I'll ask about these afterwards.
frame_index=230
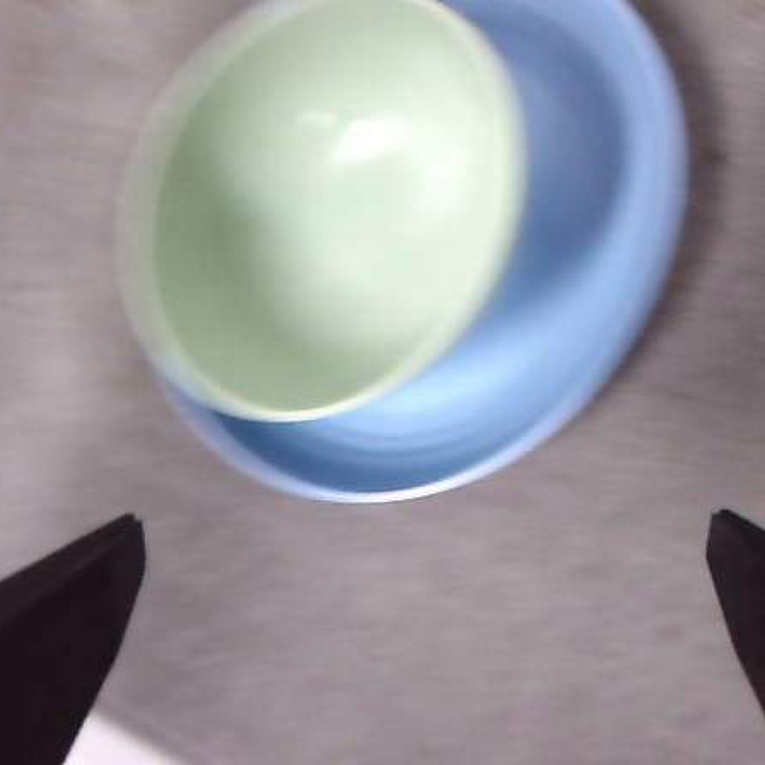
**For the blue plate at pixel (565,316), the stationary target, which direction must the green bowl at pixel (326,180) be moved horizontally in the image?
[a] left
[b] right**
[b]

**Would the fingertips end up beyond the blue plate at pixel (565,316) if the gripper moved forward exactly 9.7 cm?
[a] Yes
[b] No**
[b]

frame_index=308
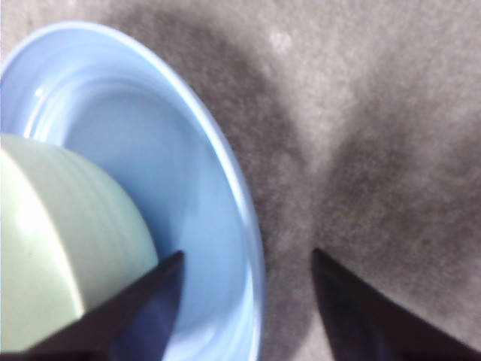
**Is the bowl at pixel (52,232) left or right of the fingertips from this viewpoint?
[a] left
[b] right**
[a]

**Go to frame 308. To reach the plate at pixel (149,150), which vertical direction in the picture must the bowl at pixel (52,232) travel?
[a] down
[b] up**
[b]

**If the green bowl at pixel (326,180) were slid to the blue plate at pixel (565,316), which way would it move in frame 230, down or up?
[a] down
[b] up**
[a]

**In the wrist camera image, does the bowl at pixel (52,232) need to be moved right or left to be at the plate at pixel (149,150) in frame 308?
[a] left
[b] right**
[b]

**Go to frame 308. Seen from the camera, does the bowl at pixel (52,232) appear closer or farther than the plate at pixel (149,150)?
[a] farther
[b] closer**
[b]

